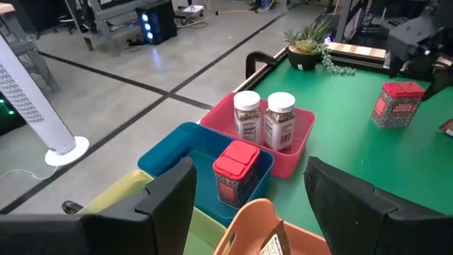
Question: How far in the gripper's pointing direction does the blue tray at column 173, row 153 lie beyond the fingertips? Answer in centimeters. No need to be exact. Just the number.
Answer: 28

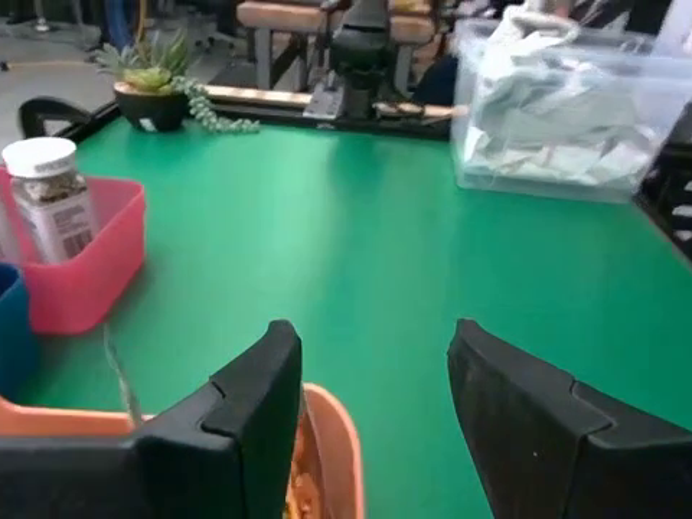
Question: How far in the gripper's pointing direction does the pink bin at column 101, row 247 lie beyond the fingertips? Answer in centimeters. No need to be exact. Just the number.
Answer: 23

